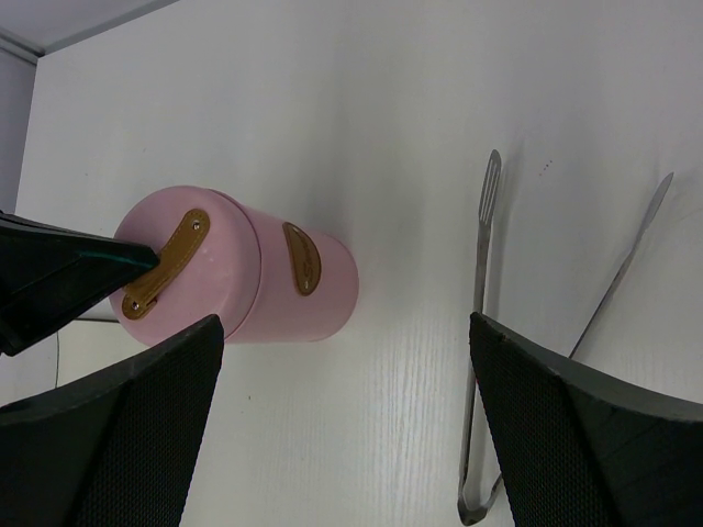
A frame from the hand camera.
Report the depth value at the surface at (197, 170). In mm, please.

The depth is 511 millimeters.

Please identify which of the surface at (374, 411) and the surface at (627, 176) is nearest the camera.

The surface at (627, 176), by the look of it.

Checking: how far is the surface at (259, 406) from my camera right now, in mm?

Roughly 425 millimeters.

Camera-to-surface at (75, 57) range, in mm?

682 millimeters or so.

